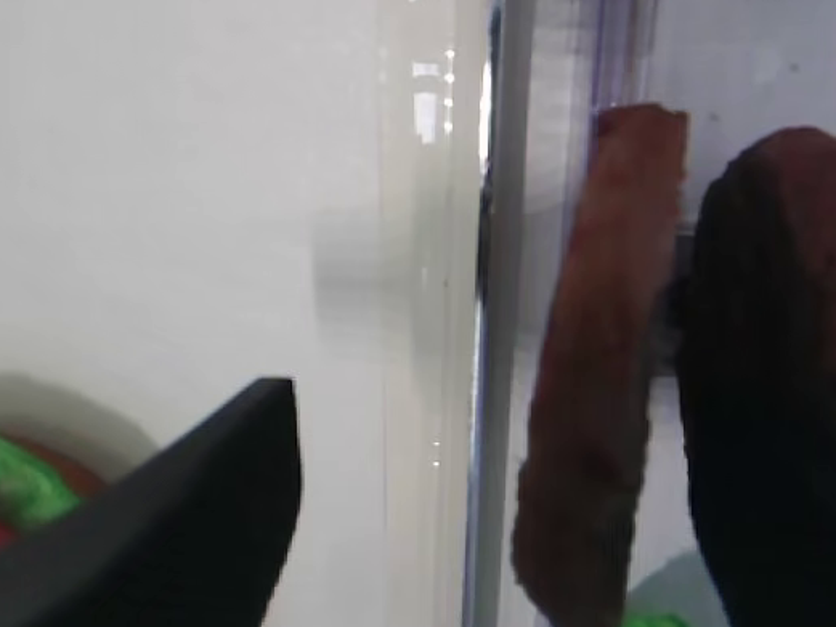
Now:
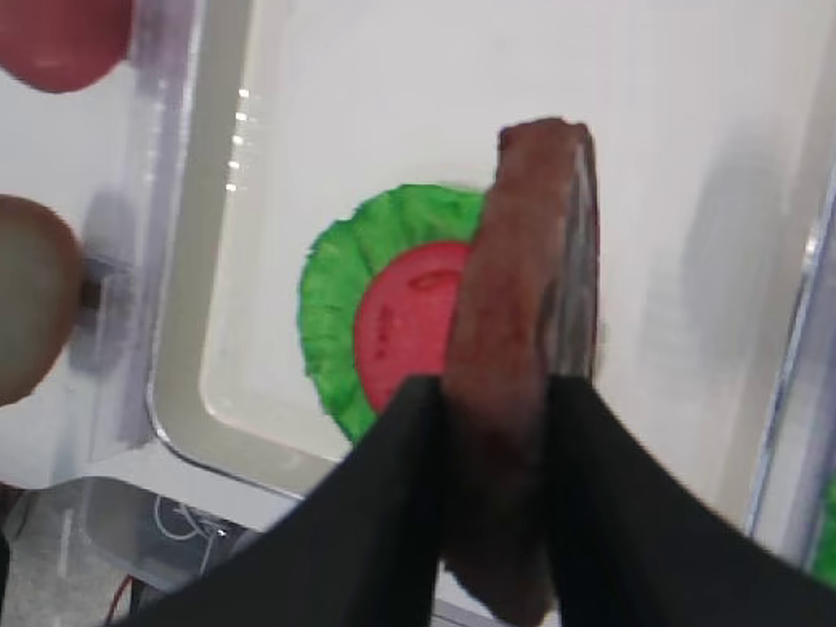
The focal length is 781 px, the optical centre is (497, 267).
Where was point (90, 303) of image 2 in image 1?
out of view
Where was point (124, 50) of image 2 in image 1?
out of view
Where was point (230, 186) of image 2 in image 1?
out of view
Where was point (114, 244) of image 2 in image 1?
out of view
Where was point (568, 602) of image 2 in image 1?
on the gripper
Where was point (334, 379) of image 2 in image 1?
out of view
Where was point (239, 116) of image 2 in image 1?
out of view
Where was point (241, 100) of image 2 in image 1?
out of view
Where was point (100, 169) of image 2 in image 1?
out of view
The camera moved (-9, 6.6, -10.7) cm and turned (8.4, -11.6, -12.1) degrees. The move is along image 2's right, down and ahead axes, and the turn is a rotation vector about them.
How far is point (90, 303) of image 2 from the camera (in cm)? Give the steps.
Match in image 1: out of view, so can't triangulate
Estimated depth ≈ 36.6 cm
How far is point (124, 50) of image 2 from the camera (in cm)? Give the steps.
Match in image 1: out of view, so can't triangulate
Estimated depth ≈ 32.7 cm
